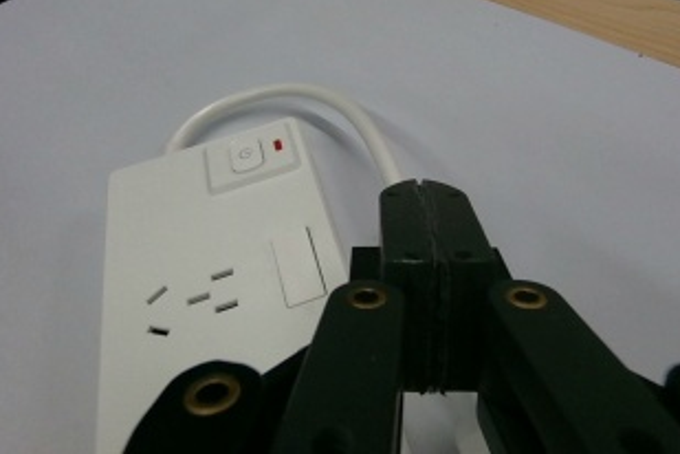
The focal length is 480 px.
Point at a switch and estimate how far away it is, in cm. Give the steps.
Pixel: (291, 243)
Edges: (278, 270), (316, 261)
Size in pixels = √((316 − 278)² + (270 − 261)²) = 39 px
Actual size ≈ 1.4 cm
Depth = focal length × actual size ÷ size in pixels = 480 × 1.4 ÷ 39 = 17.2 cm
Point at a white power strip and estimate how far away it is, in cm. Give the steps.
Pixel: (225, 272)
Edges: (103, 316), (335, 239)
Size in pixels = √((335 − 103)² + (316 − 239)²) = 244 px
Actual size ≈ 8.3 cm
Depth = focal length × actual size ÷ size in pixels = 480 × 8.3 ÷ 244 = 16.3 cm
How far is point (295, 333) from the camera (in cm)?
15.1
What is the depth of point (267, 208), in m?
0.183
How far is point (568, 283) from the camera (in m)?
0.178
